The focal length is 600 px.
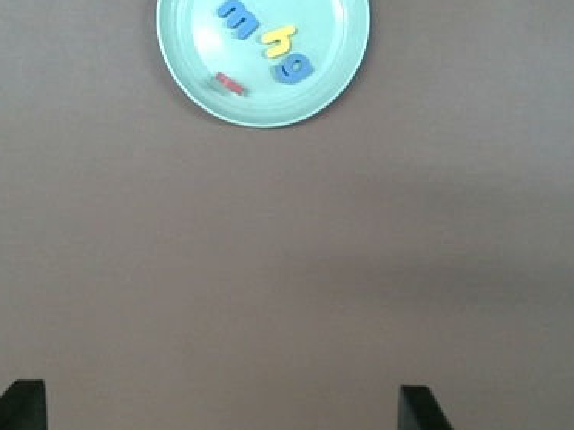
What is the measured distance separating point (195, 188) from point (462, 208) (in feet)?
0.90

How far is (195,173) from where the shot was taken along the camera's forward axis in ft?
1.97

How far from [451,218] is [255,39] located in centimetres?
27.0

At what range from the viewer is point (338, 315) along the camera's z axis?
637mm

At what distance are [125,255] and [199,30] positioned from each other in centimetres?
23.9

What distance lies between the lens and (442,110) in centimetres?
60.4

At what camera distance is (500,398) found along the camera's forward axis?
668 millimetres

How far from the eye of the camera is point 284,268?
2.048 ft

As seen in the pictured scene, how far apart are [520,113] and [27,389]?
1.885ft

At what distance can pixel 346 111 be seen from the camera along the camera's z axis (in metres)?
0.60

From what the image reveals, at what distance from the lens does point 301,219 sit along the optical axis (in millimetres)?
616

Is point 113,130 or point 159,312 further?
point 159,312

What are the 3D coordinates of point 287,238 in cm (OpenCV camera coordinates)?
(0.0, 2.3, 61.8)

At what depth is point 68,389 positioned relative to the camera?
63.3cm

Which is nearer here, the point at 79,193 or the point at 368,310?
the point at 79,193

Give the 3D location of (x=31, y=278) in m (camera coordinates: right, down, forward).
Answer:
(-0.264, 0.065, 0.609)

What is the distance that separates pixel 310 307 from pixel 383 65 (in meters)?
0.26

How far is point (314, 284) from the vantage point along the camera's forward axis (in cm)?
62.9

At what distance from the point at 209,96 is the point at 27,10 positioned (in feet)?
0.64

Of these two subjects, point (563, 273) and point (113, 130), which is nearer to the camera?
point (113, 130)

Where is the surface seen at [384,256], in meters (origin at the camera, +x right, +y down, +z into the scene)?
(0.101, 0.043, 0.629)
